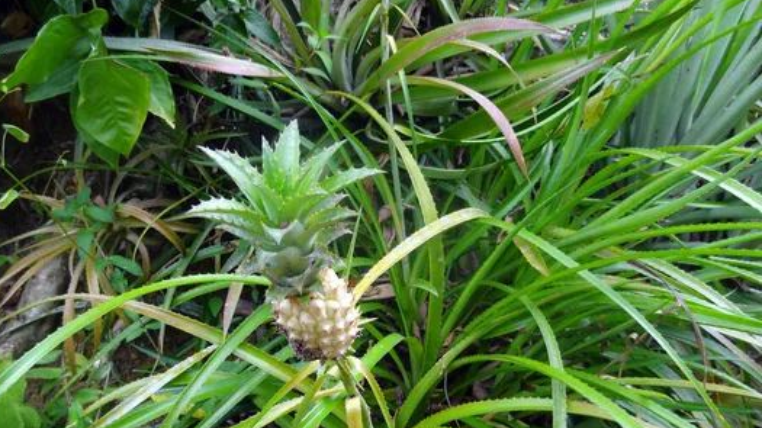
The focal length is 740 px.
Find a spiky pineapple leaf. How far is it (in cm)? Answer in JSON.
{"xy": [231, 218], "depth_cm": 64.0}
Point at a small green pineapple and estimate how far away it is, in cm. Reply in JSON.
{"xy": [295, 238], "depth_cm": 62.1}
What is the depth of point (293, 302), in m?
0.639
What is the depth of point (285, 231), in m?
0.602
